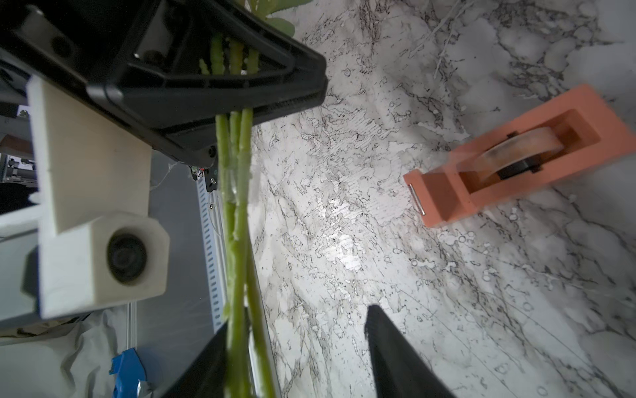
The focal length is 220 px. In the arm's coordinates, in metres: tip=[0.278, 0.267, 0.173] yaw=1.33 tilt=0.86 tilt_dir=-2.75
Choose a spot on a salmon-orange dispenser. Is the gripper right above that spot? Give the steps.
Salmon-orange dispenser: at (570, 134)
Spot straight below the gripper: (402, 273)
Gap right in the picture: about 0.118 m
Gap up in the picture: about 0.093 m
Picture right, in the arm's axes = (cos(yaw), sin(yaw)) = (cos(1.33), sin(1.33)) = (0.238, 0.971)
Picture up, in the arm's axes = (-sin(yaw), cos(yaw)) = (-0.971, 0.238)
Move = gap right * picture right + gap up * picture up = 0.118 * (0.238, 0.971) + 0.093 * (-0.971, 0.238) = (-0.062, 0.137) m
New position = tip + move = (0.278, 0.267) + (-0.062, 0.137) = (0.216, 0.404) m
Distance to move = sqrt((-0.062)^2 + 0.137^2) = 0.150 m
Lined up (within 0.02 m)? 0.150 >= 0.02, so no
